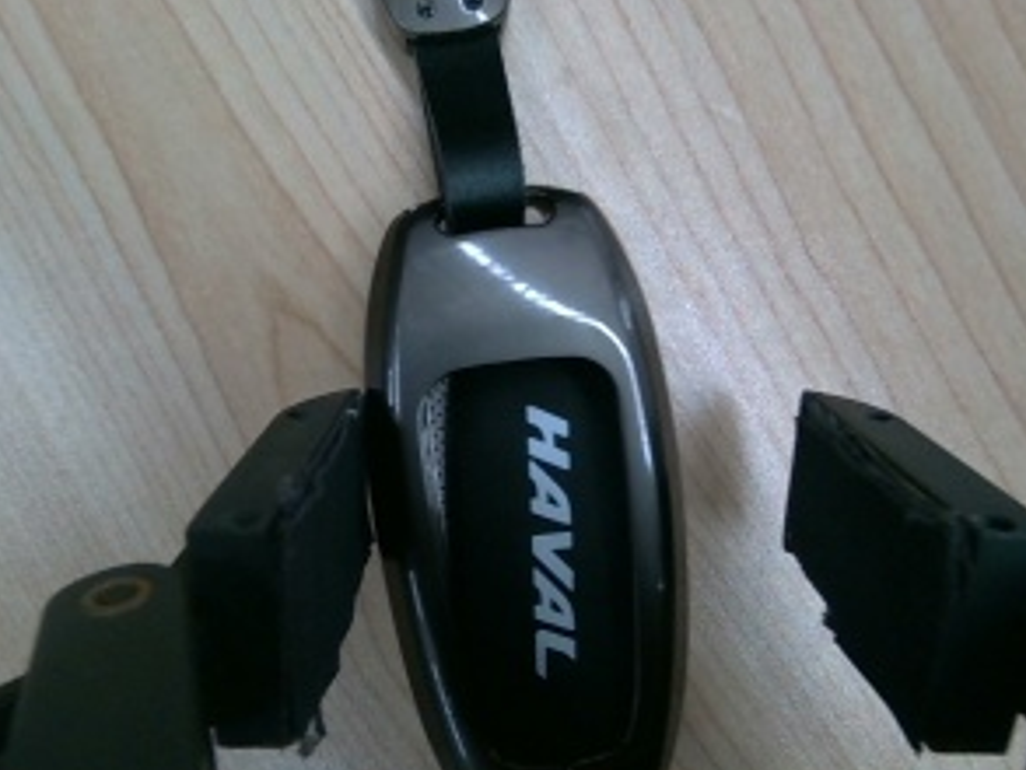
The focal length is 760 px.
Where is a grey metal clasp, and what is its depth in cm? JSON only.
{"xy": [418, 19], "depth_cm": 10.5}
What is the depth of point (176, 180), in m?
0.11
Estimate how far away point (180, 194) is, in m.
0.11
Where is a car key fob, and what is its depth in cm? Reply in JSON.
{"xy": [523, 442], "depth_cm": 10.1}
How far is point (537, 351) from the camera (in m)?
0.10
